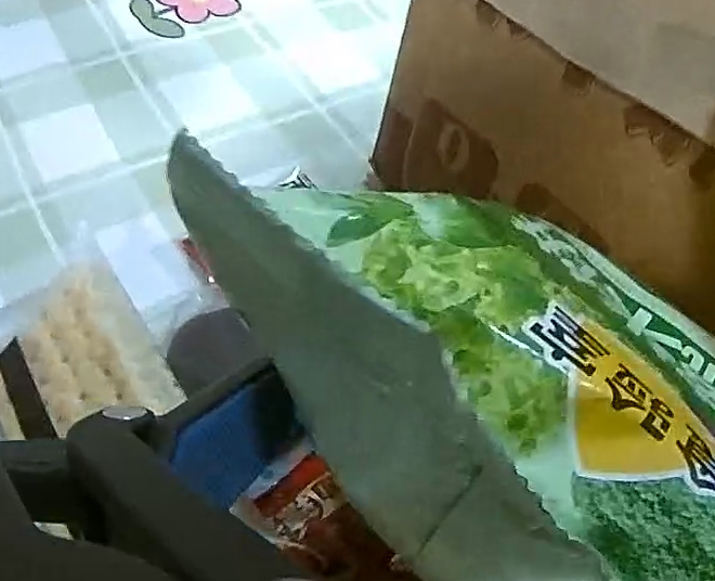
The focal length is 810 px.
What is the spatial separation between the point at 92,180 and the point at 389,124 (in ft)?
0.357

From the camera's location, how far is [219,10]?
0.353 meters

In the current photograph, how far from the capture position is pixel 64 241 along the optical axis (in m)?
0.260

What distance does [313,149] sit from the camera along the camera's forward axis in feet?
1.002

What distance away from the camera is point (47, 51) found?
318 mm

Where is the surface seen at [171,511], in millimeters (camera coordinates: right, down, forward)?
(-19, 22, 77)

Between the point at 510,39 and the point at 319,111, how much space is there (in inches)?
4.77

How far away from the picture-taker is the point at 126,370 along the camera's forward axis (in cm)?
19.0

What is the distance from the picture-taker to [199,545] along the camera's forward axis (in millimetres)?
71

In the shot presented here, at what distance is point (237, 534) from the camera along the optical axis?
0.073 metres

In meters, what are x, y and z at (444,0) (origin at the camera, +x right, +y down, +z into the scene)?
(0.024, -0.085, 0.227)

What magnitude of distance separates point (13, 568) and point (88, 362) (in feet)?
0.447

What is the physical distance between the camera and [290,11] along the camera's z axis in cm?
36.2

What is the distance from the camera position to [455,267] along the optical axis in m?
0.117

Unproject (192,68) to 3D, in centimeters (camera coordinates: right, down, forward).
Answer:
(-7.1, -8.9, 32.4)
